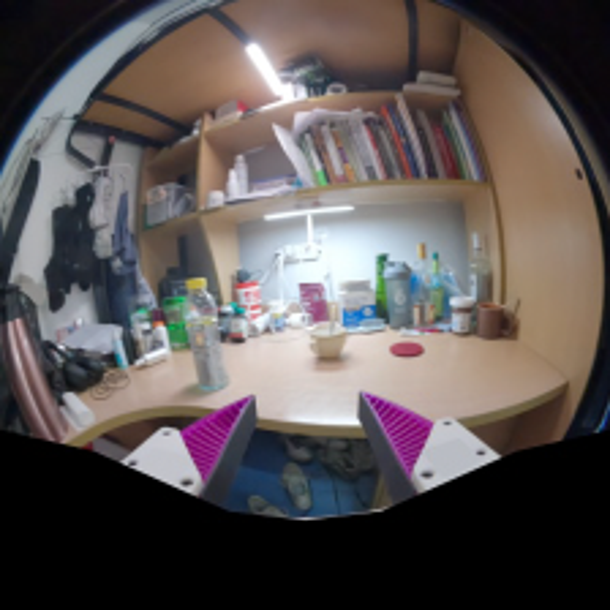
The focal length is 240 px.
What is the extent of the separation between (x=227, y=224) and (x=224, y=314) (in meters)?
0.385

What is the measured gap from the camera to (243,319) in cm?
79.1

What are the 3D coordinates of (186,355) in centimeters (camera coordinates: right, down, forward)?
(-37.6, 16.2, 66.8)

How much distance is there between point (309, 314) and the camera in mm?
930

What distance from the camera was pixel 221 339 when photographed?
0.800 m

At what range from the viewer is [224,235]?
0.925 m

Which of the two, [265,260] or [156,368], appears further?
[265,260]

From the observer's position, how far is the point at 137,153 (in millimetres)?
760

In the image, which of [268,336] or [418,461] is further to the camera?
[268,336]

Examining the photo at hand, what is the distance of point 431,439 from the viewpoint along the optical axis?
3.04 inches

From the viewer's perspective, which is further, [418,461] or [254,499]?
[254,499]

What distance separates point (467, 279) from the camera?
3.058ft

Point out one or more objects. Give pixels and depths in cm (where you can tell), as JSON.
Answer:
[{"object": "curved wooden desk", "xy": [328, 390], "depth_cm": 43.2}, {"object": "clear plastic bottle", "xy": [208, 347]}, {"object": "small pale cup", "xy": [330, 341], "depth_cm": 56.8}, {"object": "red lid", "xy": [409, 349], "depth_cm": 57.2}]

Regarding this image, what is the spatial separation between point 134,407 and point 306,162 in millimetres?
858

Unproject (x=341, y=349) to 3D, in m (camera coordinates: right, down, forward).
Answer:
(0.089, 0.116, 0.587)

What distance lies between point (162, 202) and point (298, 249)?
0.649m

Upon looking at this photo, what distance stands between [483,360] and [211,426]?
58.0 centimetres

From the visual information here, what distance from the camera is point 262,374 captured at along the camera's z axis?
52.6cm
